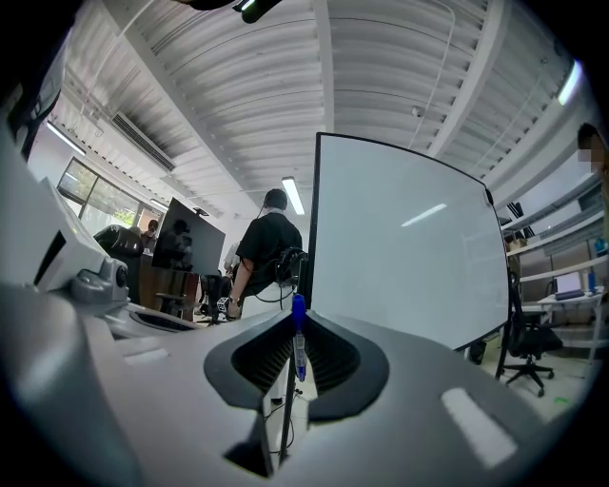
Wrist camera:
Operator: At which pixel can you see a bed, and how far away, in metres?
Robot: Bed not visible
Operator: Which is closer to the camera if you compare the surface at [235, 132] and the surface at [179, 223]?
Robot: surface at [179, 223]
